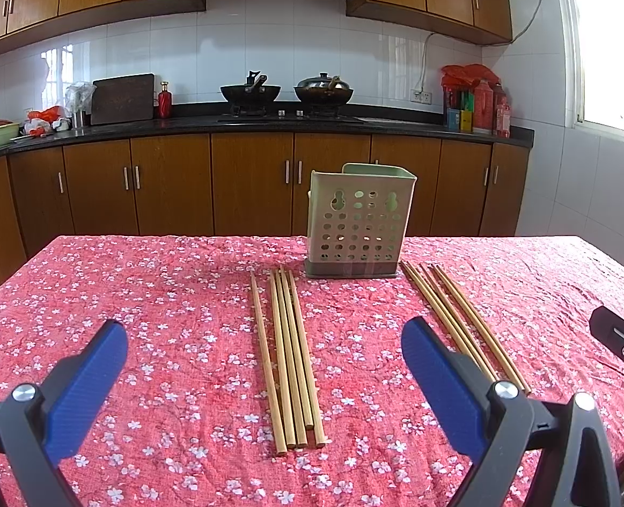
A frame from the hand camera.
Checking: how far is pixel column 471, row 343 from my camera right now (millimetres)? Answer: 320 mm
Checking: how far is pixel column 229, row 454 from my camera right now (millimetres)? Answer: 197 mm
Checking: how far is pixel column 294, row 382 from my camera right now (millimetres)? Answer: 265 mm
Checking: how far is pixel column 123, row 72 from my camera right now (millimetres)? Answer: 1545 mm
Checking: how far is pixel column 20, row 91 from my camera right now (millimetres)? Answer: 1369 mm
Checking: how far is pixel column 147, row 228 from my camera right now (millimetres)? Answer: 1449 mm
